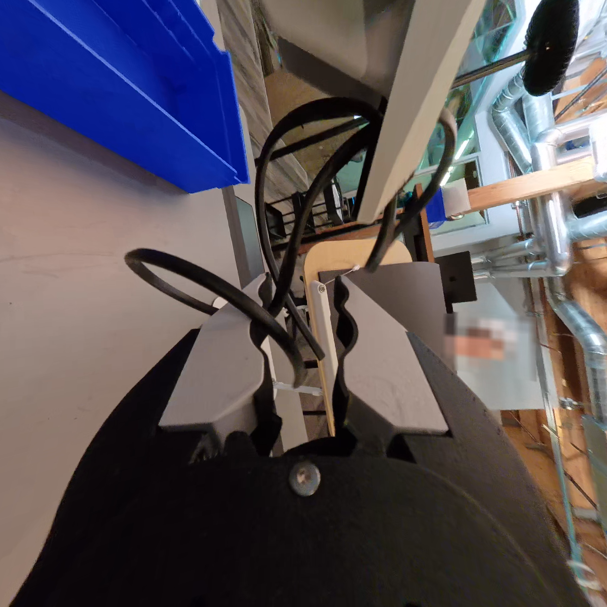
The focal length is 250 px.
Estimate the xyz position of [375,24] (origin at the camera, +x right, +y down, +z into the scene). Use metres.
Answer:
(0.020, -0.076, 0.069)

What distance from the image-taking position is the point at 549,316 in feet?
11.698

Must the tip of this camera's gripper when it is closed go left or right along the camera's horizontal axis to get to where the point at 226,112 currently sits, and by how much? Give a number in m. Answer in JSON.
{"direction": "left", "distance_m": 0.119}

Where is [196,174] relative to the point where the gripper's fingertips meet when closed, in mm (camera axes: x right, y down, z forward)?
(-149, -164, 200)

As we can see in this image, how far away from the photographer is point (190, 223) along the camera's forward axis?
0.399 metres

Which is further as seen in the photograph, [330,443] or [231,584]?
[330,443]

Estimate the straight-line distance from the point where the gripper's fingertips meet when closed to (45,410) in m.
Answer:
0.234

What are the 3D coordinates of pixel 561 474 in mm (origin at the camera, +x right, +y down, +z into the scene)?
(3725, 2461, 3675)

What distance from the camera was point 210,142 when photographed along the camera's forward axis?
1.317ft

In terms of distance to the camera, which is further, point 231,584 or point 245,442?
point 245,442

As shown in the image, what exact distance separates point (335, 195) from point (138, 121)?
1931mm

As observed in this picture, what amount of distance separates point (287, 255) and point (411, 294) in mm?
442

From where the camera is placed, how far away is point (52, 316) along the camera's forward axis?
0.217 m

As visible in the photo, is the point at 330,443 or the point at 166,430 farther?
the point at 330,443

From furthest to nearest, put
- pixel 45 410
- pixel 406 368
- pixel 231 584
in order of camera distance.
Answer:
pixel 45 410, pixel 406 368, pixel 231 584

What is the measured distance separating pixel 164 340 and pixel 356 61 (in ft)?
1.079

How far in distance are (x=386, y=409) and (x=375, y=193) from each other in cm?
7.0

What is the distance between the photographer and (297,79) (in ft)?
9.332

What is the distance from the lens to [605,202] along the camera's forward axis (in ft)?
8.197

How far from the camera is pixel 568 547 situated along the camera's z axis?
4.418 m

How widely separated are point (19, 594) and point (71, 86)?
0.315 meters

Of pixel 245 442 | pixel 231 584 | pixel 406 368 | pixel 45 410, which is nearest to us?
pixel 231 584

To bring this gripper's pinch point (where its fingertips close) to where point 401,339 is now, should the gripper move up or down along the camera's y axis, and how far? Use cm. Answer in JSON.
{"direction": "down", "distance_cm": 2.7}

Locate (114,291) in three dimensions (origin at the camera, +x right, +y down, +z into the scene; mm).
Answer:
(-201, -13, 271)

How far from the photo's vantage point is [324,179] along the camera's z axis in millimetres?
94

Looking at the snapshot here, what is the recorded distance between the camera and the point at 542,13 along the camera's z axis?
4.037ft

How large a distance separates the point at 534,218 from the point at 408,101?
346.2 centimetres
